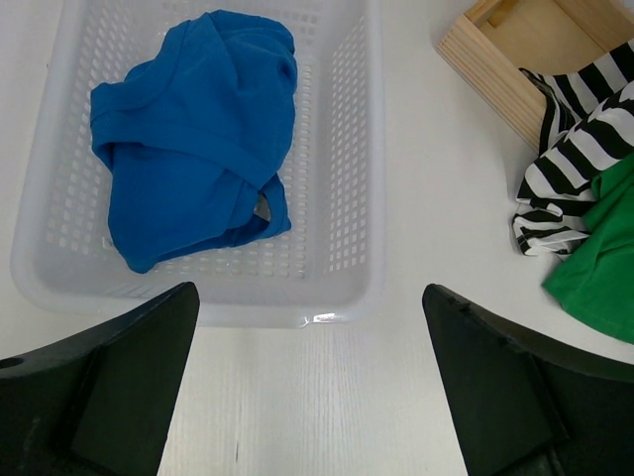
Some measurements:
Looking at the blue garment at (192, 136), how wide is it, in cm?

Approx. 17.0 centimeters

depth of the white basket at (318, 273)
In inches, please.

Approx. 15.5 inches

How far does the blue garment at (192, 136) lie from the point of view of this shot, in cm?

Approx. 34.1 centimeters

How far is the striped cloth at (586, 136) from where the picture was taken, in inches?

Approx. 14.4 inches

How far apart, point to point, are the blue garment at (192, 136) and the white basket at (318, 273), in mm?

Approx. 175 millimeters

